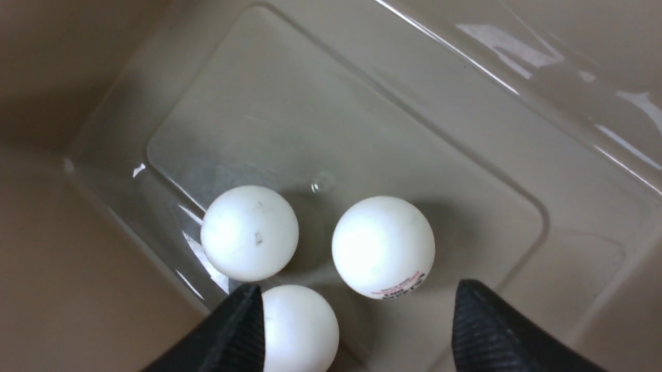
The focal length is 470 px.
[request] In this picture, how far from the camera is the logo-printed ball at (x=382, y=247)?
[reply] In this image, the depth of the logo-printed ball at (x=382, y=247) is roughly 6.7 inches.
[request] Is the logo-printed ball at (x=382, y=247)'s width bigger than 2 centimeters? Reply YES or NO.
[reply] YES
